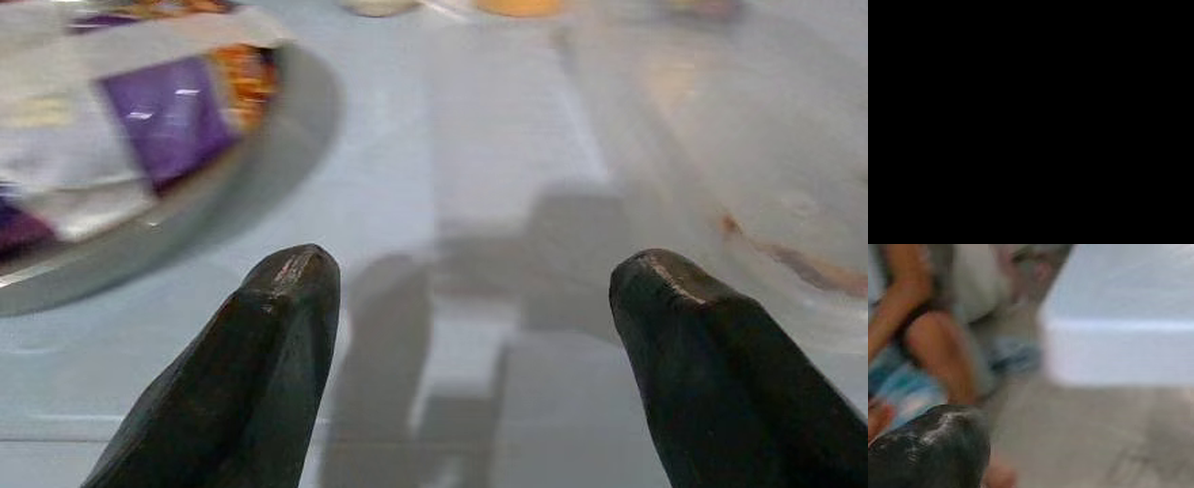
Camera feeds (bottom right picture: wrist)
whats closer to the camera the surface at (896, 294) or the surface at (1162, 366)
the surface at (1162, 366)
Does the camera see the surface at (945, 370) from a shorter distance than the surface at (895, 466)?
no
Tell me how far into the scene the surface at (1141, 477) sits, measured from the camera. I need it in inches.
43 inches
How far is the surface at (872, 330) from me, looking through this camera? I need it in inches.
39 inches
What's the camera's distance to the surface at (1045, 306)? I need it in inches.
11 inches
